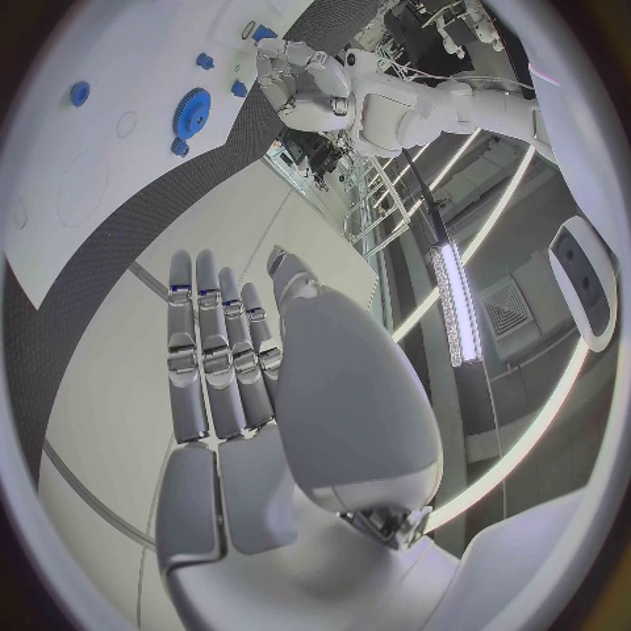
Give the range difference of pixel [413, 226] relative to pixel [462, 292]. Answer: 235.2 cm.
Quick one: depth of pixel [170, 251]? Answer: 77.5 cm.
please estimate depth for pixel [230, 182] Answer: 103.6 cm.
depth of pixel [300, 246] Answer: 132.5 cm.
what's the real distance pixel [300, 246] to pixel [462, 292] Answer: 109.5 cm.
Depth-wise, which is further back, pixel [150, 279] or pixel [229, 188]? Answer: Pixel [229, 188].
